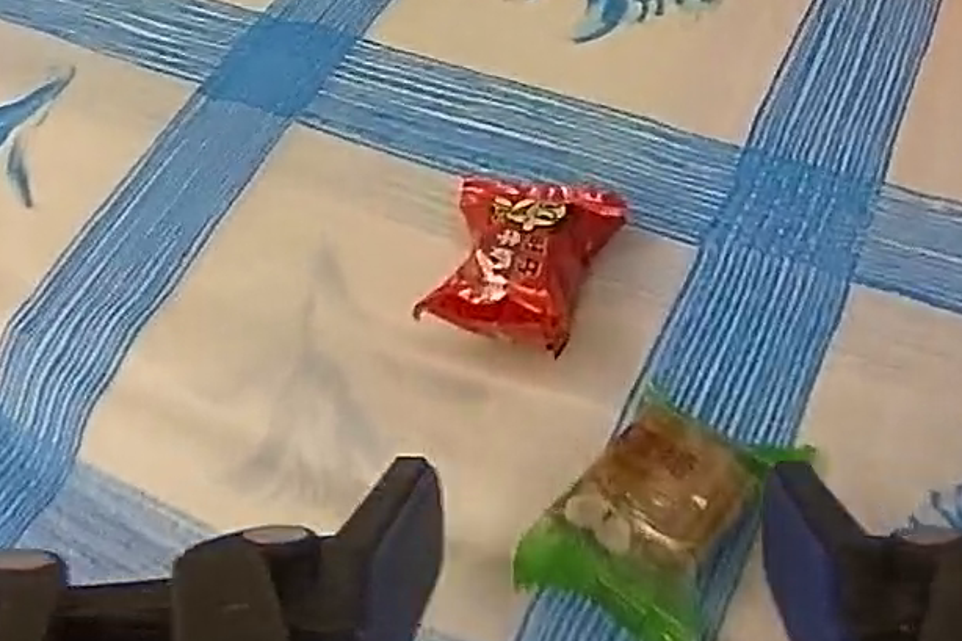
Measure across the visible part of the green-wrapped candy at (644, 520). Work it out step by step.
Actual size ≈ 3.2 cm
Edges: (601, 609), (693, 420)
Apparent size = √((693 − 601)² + (609 − 420)²) = 210 px
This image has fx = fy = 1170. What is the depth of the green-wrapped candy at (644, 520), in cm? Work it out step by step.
Distance = focal length × actual size ÷ apparent size = 1170 × 3.2 ÷ 210 = 17.8 cm
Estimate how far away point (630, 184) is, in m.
0.226
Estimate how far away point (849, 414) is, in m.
0.192
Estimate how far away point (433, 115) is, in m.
0.240
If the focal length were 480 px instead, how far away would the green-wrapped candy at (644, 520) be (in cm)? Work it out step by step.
Distance = focal length × actual size ÷ apparent size = 480 × 3.2 ÷ 210 = 7.3 cm
